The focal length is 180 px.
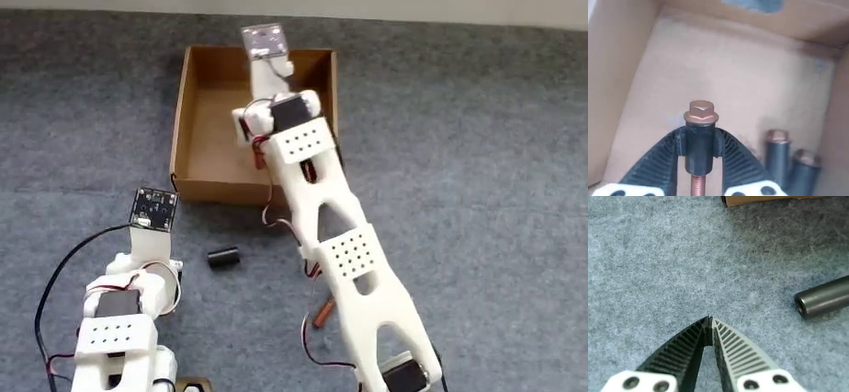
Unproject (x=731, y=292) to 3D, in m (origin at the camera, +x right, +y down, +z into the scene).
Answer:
(0.010, -0.001, 0.132)

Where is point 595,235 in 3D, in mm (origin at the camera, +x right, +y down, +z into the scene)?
(-101, -48, 151)

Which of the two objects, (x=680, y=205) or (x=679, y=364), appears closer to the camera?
(x=679, y=364)

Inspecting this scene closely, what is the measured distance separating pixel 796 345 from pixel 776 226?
0.083m

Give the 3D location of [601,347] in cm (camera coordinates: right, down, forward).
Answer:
(-9.1, 4.3, 14.5)

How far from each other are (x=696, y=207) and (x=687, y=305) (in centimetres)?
7.4

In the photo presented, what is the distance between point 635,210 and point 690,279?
7.2 centimetres

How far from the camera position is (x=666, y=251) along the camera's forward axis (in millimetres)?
142

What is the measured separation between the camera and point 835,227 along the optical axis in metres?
0.124

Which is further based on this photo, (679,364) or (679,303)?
(679,303)

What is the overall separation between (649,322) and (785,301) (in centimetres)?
10.0

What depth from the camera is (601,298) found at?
0.147m

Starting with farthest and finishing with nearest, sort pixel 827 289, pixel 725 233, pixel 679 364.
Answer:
pixel 725 233 → pixel 827 289 → pixel 679 364

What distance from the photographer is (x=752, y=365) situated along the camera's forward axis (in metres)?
0.085

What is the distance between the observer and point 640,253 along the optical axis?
14.4 centimetres

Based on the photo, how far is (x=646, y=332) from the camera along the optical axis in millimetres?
140

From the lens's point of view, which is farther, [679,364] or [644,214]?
[644,214]

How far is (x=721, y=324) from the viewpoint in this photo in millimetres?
117

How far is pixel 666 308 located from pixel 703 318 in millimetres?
31

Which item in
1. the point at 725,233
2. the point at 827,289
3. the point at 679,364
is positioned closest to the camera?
the point at 679,364

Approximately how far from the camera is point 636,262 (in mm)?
144

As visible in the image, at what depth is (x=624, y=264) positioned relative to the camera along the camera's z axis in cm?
14.6

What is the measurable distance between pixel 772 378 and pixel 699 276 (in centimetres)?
8.6
